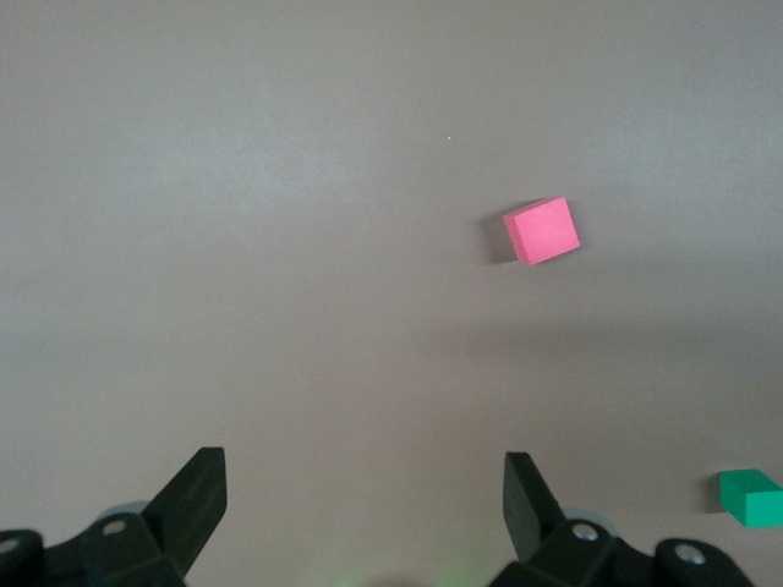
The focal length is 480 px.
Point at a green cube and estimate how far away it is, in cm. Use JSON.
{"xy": [751, 495], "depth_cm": 59.2}
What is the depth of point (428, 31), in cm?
54.3
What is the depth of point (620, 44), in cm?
54.2
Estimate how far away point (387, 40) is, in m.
0.546
